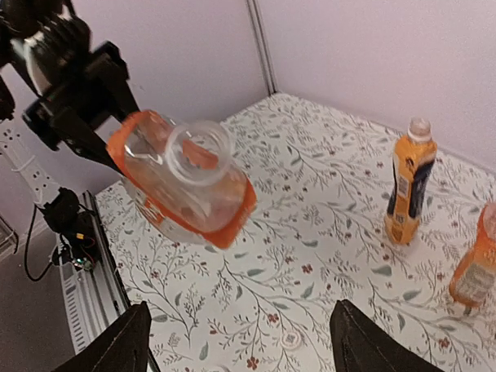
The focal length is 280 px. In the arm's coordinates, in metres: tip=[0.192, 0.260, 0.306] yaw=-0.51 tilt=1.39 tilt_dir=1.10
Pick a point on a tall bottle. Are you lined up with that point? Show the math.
Tall bottle: at (469, 275)
Going straight down, the gripper lands: below the image
Error right in the image ≈ 0.237 m
Error up in the image ≈ 0.075 m
Image right, in the arm's axes = (cos(yaw), sin(yaw)) = (cos(-0.51), sin(-0.51)) = (0.873, -0.488)
Image up, in the arm's axes = (-sin(yaw), cos(yaw)) = (0.488, 0.873)
Move = error right × image right + error up × image up = 0.237 × (0.873, -0.488) + 0.075 × (0.488, 0.873) = (0.244, -0.050) m
New position = tip + move = (0.192, 0.260) + (0.244, -0.050) = (0.436, 0.210) m
Distance to move = √(0.244² + (-0.050)²) = 0.249 m
Lined up (within 0.02 m)? 0.249 ≥ 0.02, so no
